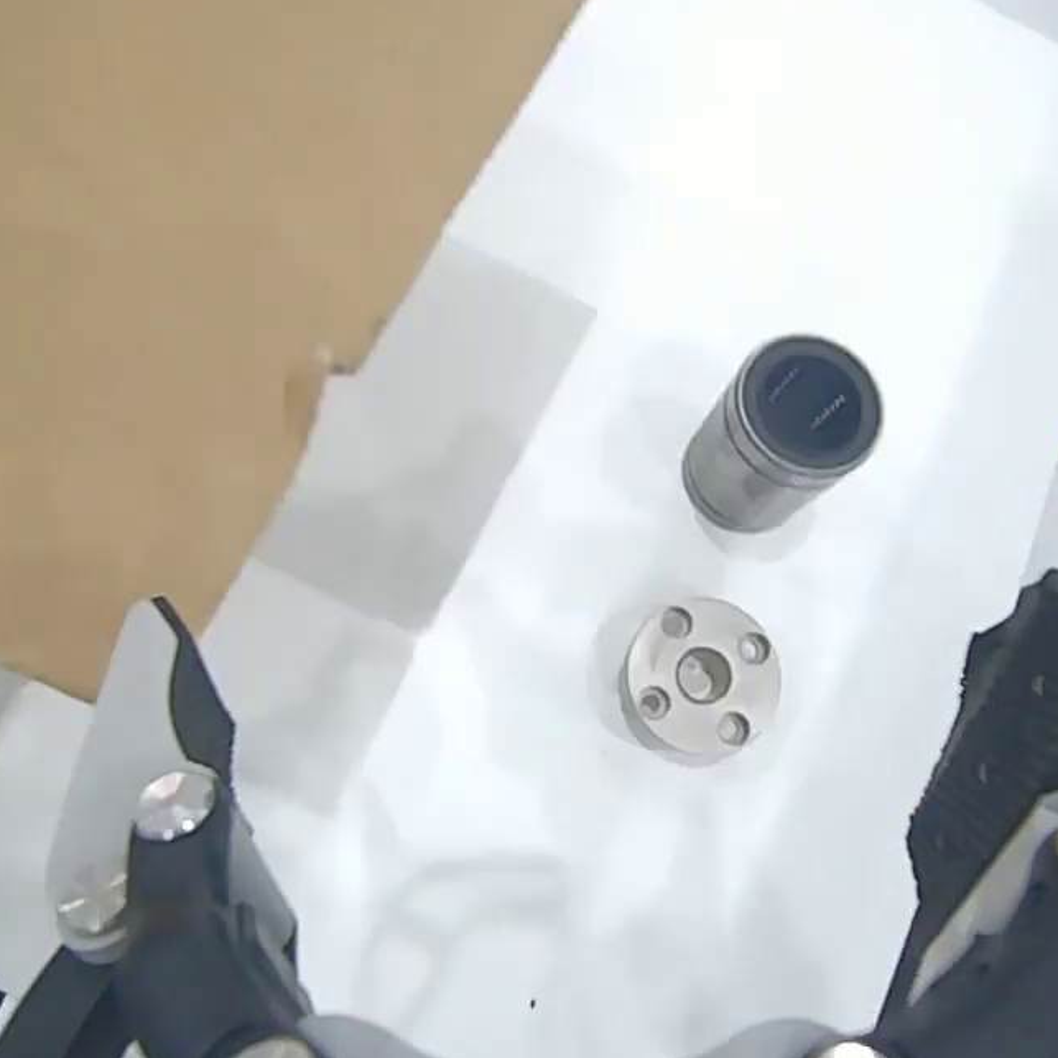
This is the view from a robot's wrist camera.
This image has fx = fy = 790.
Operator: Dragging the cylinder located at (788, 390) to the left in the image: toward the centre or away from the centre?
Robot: Toward the centre.
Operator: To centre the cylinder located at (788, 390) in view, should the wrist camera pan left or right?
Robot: Right.
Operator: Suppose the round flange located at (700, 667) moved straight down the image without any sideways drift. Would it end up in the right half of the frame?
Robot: Yes.
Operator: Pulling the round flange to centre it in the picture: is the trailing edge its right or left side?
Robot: Right.
